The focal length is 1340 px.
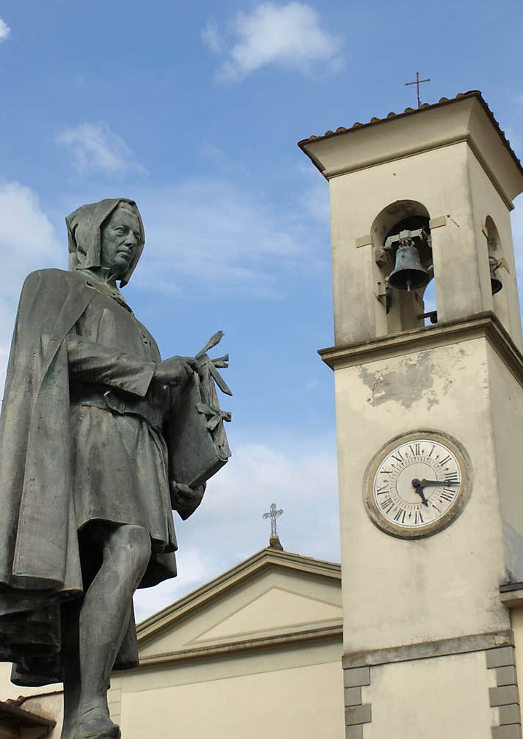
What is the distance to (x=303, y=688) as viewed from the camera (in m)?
20.3

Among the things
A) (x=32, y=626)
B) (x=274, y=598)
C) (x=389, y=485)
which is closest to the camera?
(x=32, y=626)

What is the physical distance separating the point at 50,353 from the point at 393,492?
545 inches

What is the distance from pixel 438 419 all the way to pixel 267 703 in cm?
543

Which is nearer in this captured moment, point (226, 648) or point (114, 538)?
point (114, 538)

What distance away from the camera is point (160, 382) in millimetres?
4931

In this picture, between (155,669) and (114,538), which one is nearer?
(114,538)

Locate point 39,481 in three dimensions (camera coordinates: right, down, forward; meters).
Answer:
(-0.74, 0.37, 4.47)

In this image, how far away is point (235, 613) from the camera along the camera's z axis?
21.8m

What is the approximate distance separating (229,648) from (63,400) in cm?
1708

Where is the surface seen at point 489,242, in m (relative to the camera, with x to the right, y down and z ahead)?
(3.54, -1.98, 20.93)

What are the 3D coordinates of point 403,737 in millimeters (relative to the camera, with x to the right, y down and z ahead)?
(1762, 4553, 16513)

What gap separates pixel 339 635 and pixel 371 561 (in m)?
2.89

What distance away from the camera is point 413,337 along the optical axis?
1889 cm

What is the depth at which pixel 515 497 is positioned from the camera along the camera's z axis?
18319 mm

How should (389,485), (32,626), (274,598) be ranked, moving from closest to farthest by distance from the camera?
1. (32,626)
2. (389,485)
3. (274,598)

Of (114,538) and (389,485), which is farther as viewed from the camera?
(389,485)

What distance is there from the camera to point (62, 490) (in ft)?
14.7

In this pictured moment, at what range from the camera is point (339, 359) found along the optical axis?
1950 centimetres

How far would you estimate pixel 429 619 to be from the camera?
17029 mm

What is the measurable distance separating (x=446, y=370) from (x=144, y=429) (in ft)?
46.2

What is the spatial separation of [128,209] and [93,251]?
214 millimetres

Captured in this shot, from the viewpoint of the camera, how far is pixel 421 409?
18.6 meters
